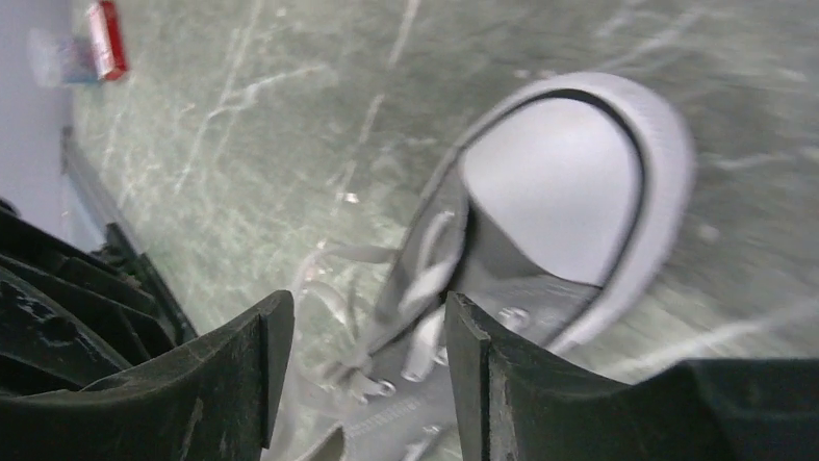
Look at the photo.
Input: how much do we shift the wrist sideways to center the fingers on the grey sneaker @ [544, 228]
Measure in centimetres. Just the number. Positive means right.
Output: +5.8
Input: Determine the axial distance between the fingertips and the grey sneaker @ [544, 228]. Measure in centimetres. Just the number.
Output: 1.8
